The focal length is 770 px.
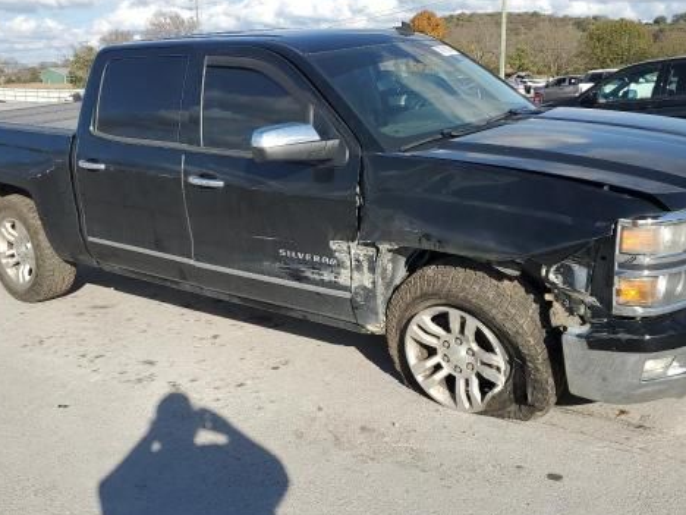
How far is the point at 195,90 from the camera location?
14.9ft

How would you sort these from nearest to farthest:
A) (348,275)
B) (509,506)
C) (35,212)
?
1. (509,506)
2. (348,275)
3. (35,212)

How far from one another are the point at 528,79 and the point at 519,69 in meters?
18.0

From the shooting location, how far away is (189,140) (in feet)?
14.9

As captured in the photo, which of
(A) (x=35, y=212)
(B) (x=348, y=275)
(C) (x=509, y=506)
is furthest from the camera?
(A) (x=35, y=212)

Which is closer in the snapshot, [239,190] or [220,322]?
[239,190]

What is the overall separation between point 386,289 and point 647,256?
4.41 ft

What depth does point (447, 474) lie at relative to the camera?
11.1ft

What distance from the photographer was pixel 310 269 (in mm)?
4137

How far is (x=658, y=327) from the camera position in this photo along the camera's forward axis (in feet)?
10.4

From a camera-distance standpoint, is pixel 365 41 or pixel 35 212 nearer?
pixel 365 41

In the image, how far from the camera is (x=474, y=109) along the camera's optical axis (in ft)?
14.8

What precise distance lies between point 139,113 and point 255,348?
1.65 metres

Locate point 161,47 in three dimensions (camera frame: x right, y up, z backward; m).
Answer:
(-1.13, 1.31, -4.85)

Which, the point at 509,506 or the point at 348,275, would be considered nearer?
the point at 509,506

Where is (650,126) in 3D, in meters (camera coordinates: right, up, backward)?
(1.67, 0.71, -4.15)

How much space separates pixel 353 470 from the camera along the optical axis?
348 cm

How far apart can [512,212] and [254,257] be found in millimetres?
1638

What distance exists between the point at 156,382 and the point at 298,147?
1.70m

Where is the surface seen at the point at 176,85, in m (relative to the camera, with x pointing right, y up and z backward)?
(-1.00, 1.04, -4.67)

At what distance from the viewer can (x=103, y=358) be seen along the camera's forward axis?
4937mm

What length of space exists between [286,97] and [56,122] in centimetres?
266

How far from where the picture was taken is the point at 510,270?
349 centimetres
